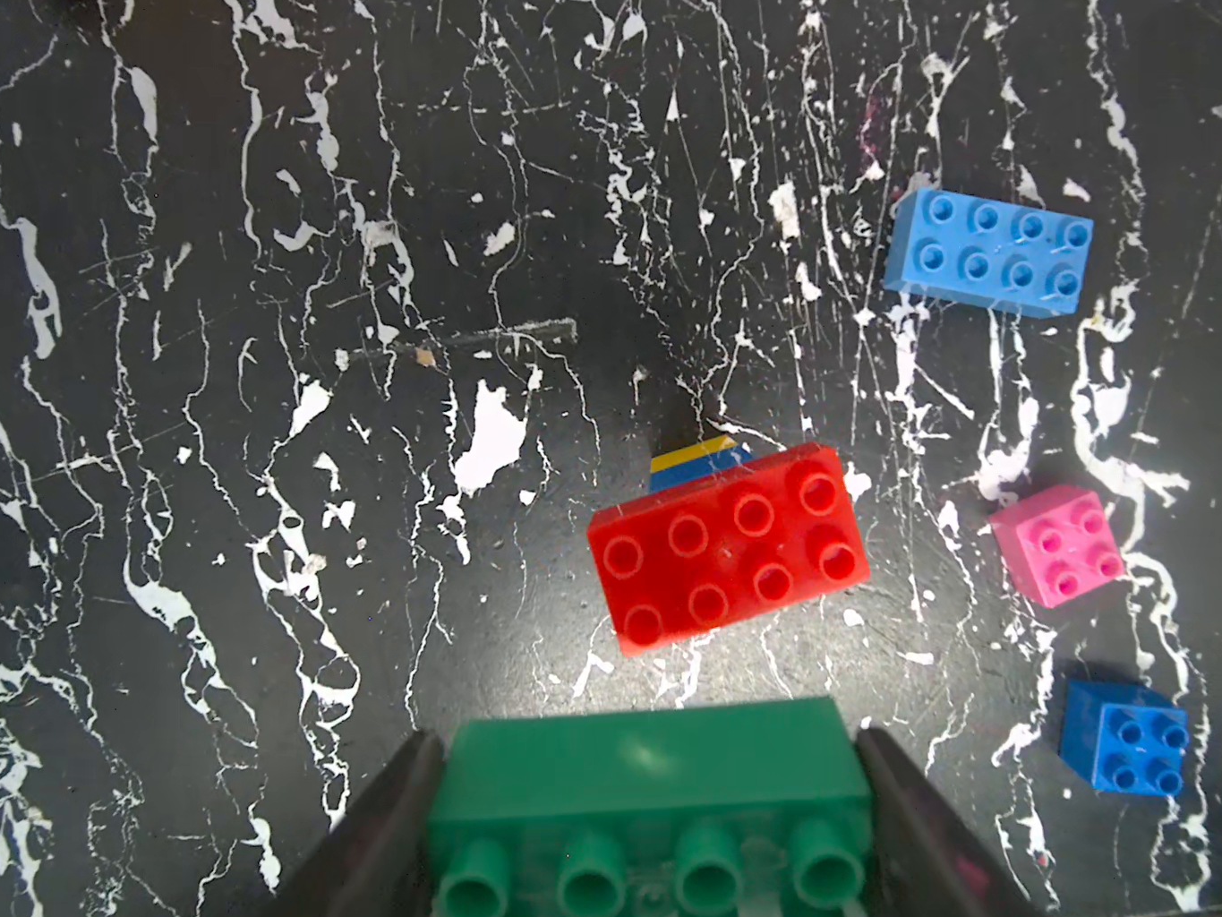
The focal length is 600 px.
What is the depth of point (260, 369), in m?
0.239
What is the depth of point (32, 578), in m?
0.245
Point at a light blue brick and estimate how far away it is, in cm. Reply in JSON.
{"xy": [988, 253], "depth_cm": 21.5}
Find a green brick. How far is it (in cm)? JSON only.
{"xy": [601, 821], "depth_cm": 8.4}
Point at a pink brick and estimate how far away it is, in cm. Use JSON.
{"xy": [1055, 530], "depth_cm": 21.6}
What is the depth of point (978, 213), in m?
0.210
